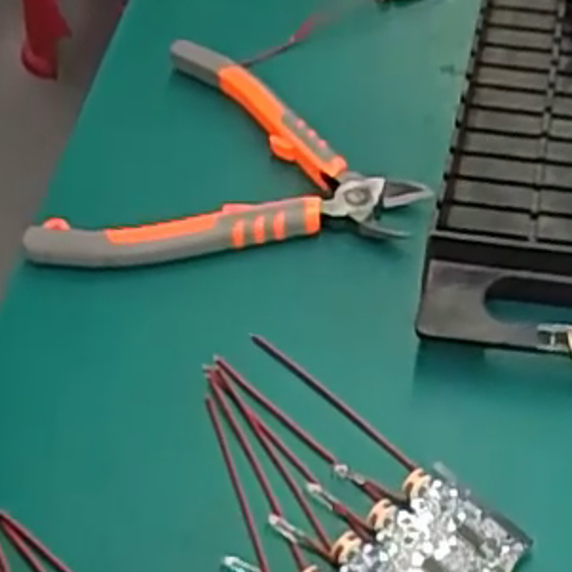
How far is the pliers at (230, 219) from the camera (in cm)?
43.4
